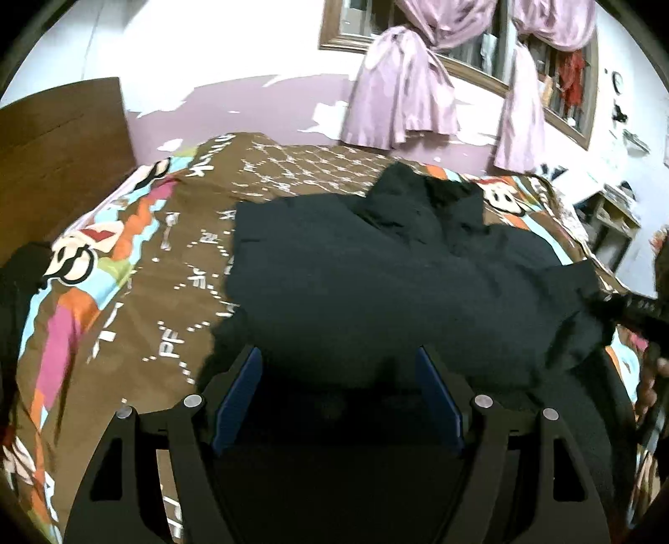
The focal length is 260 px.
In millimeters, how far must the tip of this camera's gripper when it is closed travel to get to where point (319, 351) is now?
59

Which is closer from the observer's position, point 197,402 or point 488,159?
point 197,402

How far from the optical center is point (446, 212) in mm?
397

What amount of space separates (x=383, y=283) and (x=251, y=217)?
0.19 m

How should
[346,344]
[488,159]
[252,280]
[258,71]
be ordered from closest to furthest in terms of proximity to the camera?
[346,344], [252,280], [258,71], [488,159]

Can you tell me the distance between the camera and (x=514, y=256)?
0.34 meters

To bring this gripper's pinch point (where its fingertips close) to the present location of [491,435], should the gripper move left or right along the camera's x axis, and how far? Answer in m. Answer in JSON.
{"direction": "right", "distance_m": 0.045}

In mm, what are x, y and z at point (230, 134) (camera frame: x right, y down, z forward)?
(-356, -498, 707)

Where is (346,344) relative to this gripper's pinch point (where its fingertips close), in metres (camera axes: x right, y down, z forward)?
(0.008, 0.013, 0.061)

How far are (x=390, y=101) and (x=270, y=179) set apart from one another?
59.5 cm

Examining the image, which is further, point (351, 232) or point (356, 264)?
point (351, 232)

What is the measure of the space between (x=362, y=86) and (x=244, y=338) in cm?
98.5

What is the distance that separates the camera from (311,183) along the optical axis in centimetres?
48.4

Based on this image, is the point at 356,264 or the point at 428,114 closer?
the point at 356,264

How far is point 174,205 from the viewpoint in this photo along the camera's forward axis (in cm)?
48.7

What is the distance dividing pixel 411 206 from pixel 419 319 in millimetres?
231

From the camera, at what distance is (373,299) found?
225 mm

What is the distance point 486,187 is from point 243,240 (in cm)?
98.8

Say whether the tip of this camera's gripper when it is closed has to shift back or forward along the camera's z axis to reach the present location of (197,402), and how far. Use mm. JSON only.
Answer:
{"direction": "back", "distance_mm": 60}

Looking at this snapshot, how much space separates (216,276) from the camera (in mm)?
277

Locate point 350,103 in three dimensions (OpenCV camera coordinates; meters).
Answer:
(0.056, -0.705, 0.835)

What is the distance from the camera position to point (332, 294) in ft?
0.74

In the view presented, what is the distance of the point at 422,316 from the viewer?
21.6 cm

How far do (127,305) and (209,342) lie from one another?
0.510ft

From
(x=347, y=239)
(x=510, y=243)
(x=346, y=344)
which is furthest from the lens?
(x=510, y=243)

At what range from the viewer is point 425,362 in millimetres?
102

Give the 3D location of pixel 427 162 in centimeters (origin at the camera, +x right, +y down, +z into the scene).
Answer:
(41.7, -54.6, 102.6)
